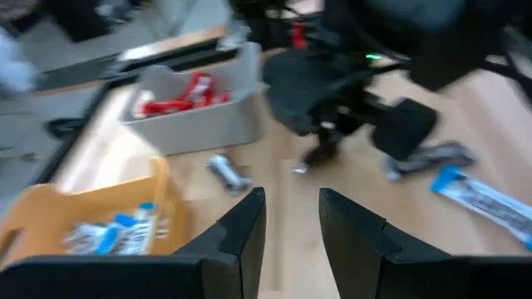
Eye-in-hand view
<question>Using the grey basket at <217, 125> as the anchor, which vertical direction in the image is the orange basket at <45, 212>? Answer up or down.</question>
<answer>down</answer>
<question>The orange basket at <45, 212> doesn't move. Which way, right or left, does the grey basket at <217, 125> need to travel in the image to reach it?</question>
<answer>left</answer>
